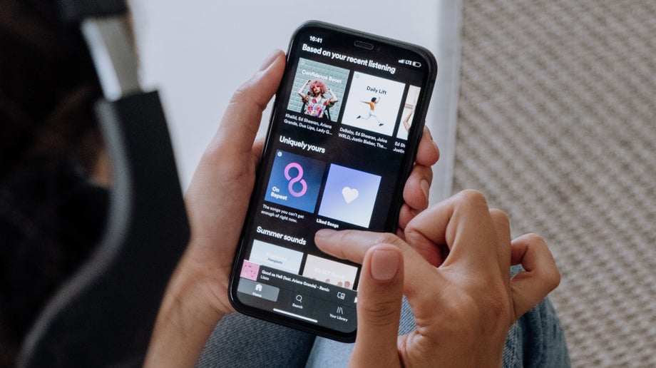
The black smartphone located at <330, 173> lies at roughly 386 millimetres from the camera.
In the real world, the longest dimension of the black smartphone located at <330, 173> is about 136 millimetres.
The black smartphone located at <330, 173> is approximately 65 millimetres in width.
